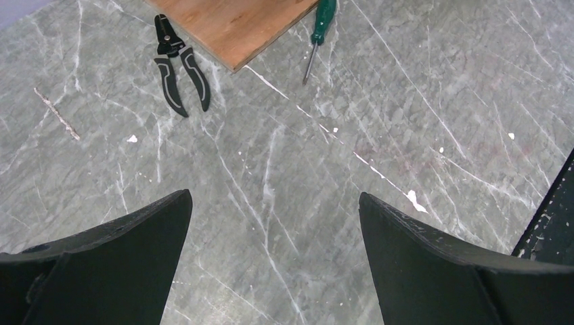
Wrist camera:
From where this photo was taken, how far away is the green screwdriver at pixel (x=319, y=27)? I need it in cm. ~42.3 cm
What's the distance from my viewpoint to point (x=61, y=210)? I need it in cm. ~33.3 cm
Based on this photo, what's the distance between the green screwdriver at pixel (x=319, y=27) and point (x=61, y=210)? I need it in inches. ~16.0 in
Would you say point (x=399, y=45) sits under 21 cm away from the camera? no
